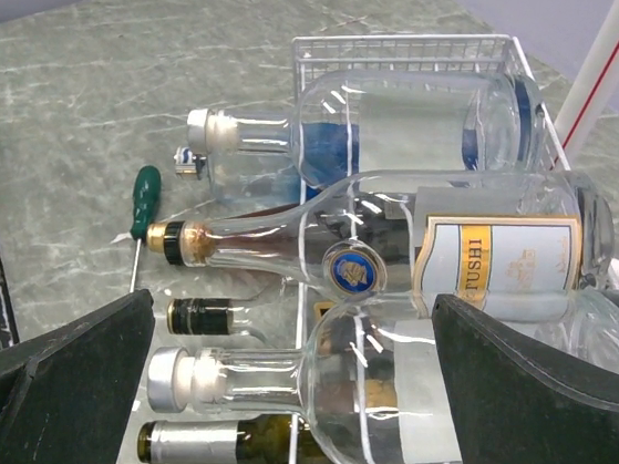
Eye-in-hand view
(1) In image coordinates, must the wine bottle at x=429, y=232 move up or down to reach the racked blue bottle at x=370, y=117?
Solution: Up.
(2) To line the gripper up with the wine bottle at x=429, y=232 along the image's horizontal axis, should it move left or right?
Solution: Right.
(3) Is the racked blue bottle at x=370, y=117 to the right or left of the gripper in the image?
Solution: Right.
